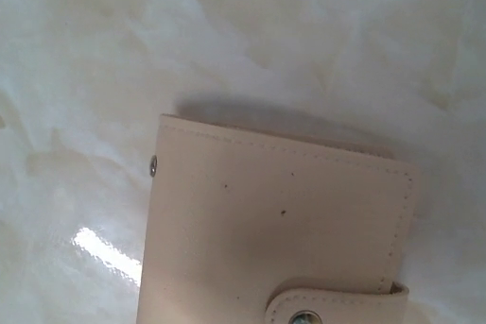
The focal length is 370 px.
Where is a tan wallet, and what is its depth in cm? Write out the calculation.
Position in the image: (277, 232)
Edge pixels: (143, 268), (407, 299)
Apparent span = sqrt((407 - 143)^2 + (299 - 268)^2) = 266 px
Actual span: about 8.5 cm
Depth = focal length * actual span / apparent span = 370 * 8.5 / 266 = 11.8 cm
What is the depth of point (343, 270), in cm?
11.1
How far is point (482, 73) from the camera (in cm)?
11.2
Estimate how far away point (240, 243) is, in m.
0.110
